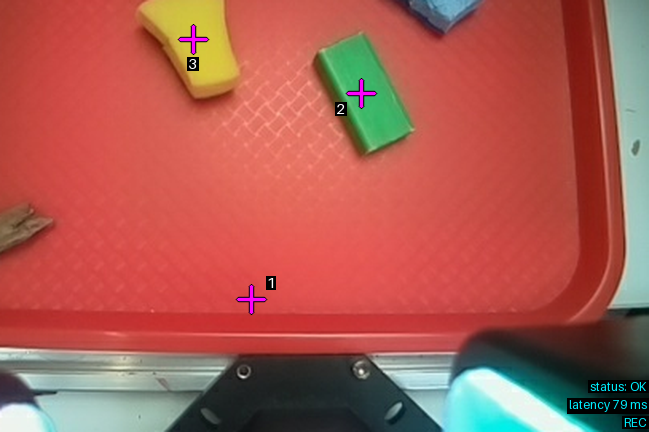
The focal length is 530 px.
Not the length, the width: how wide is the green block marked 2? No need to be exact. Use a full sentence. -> The true width of the green block marked 2 is 3 cm.
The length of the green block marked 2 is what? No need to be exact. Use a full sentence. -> The maximum extent of the green block marked 2 is roughly 6 cm.
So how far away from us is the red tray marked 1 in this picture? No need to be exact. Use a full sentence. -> The red tray marked 1 sits 29 cm from the camera.
